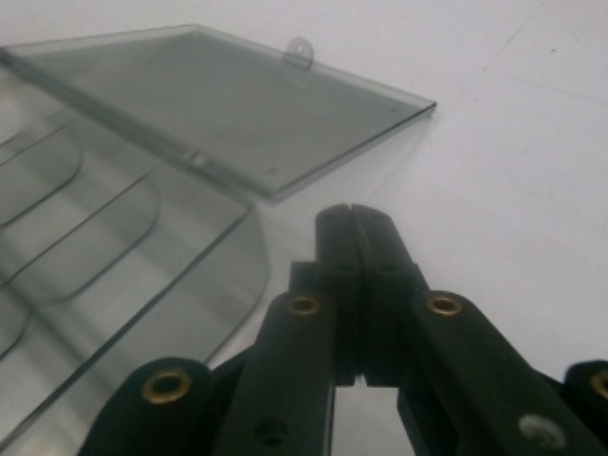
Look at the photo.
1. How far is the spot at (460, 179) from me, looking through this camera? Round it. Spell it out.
Eighteen centimetres.
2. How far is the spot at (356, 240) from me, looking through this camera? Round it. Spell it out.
Nine centimetres.
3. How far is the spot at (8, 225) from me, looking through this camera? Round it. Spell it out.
Nineteen centimetres.
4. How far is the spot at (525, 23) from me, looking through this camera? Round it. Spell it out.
Twenty-six centimetres.
